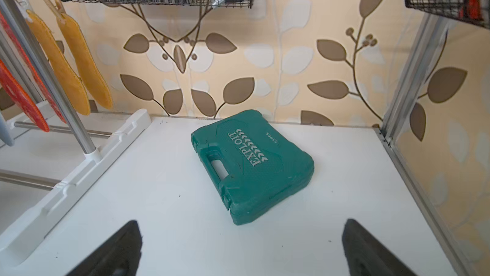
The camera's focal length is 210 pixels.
Give the lateral move that would center the gripper on the green tool case at [270, 169]. Answer in mm. Answer in JSON. Use signs: + is left. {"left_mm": -57}
Give me the depth of the green tool case at [270, 169]. Answer in mm. Answer in JSON. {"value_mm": 401}
